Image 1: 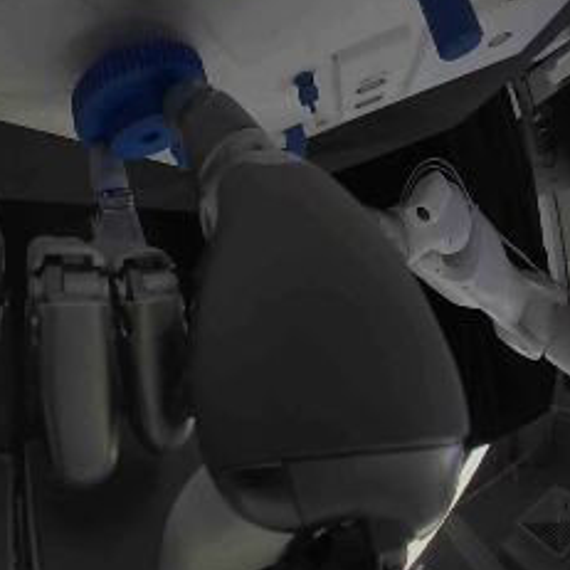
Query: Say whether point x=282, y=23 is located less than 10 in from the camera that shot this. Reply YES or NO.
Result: YES
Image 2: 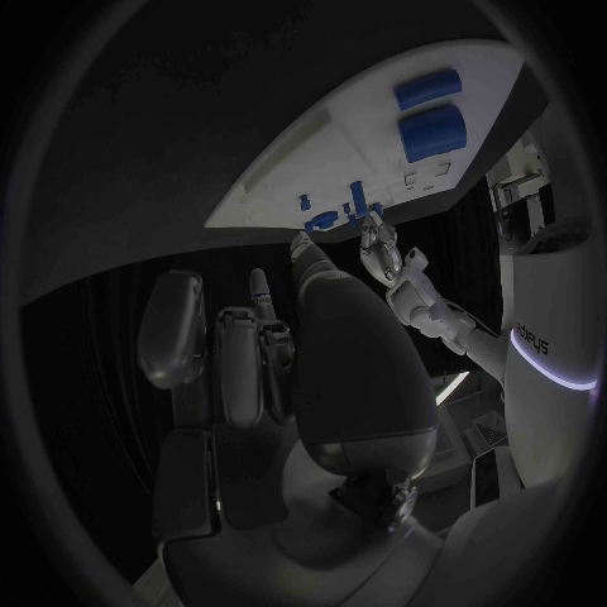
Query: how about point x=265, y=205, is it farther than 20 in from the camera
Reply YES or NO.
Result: NO
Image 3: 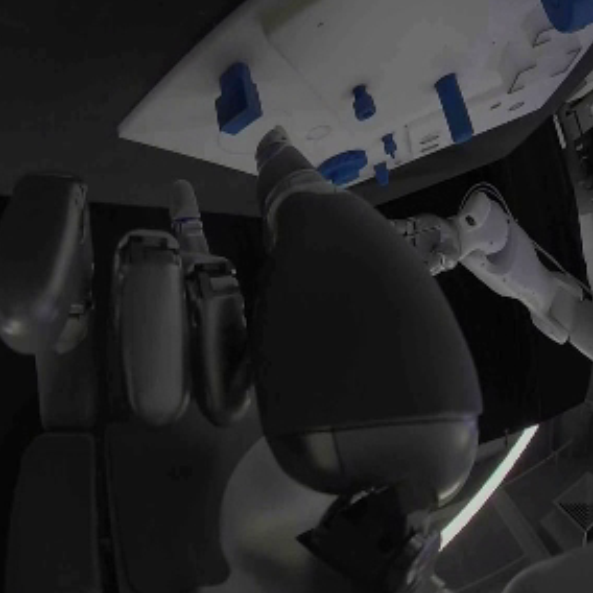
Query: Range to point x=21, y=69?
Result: roughly 2.8 in
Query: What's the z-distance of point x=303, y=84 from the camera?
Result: roughly 6.1 in
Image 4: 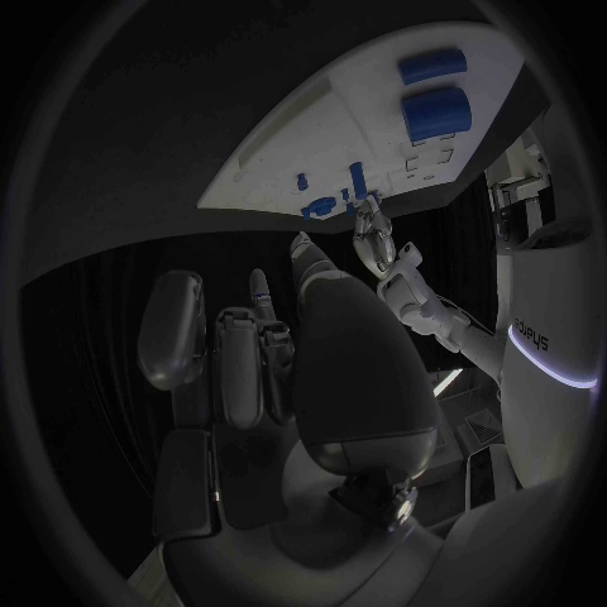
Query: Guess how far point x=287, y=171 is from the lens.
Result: roughly 6.9 in
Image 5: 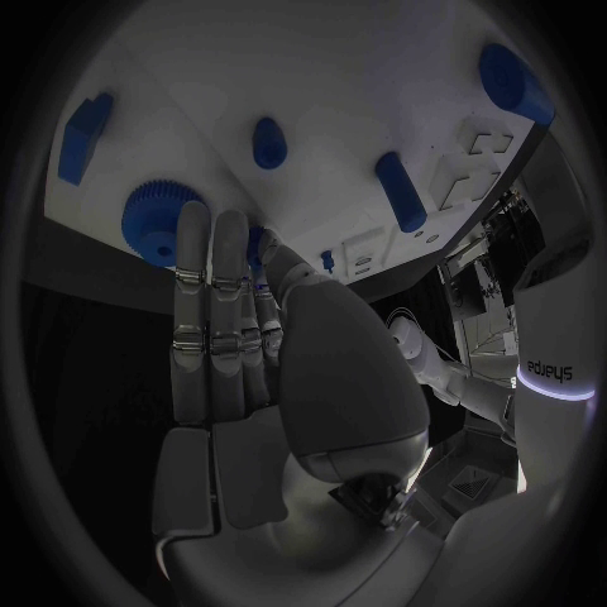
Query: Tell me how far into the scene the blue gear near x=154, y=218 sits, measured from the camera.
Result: roughly 3.0 in
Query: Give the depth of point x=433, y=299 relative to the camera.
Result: roughly 45.7 in
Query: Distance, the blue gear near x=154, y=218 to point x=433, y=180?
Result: roughly 8.6 in
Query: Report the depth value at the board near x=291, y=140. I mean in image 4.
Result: roughly 5.0 in
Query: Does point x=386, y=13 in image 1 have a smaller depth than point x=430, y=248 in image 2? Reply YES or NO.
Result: YES
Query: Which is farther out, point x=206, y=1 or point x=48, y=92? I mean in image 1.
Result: point x=48, y=92
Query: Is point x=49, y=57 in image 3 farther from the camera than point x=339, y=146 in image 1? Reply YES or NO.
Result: NO
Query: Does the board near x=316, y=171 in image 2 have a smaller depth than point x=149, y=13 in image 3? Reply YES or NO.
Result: NO
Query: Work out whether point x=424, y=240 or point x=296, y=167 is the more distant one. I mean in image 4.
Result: point x=424, y=240
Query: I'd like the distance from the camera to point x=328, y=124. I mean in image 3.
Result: roughly 8.6 in
